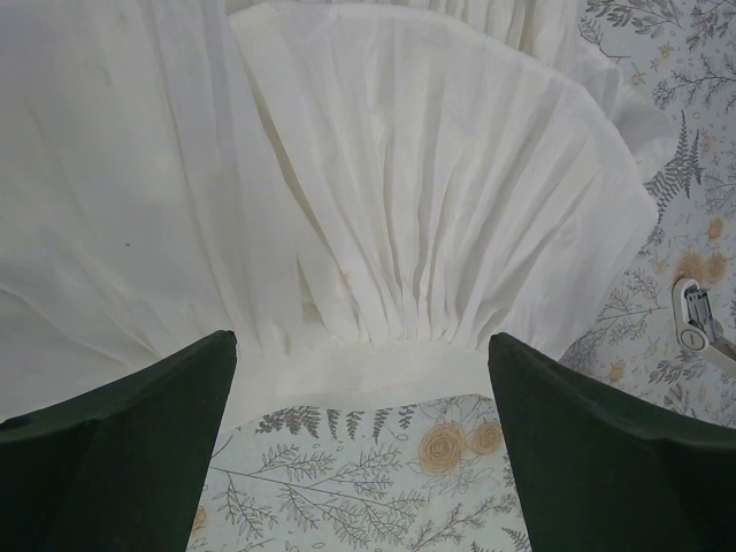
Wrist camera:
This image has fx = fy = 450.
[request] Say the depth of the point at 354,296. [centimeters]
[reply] Close to 23.6 centimeters.
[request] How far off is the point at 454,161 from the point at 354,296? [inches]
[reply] Approximately 3.9 inches.
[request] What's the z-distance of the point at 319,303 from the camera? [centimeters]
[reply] That's 23.0 centimeters.
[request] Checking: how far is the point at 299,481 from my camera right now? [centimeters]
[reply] Roughly 28.5 centimeters from the viewpoint.
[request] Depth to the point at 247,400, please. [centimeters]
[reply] The depth is 23.4 centimeters.
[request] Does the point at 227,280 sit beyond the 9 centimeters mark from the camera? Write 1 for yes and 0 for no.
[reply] 1
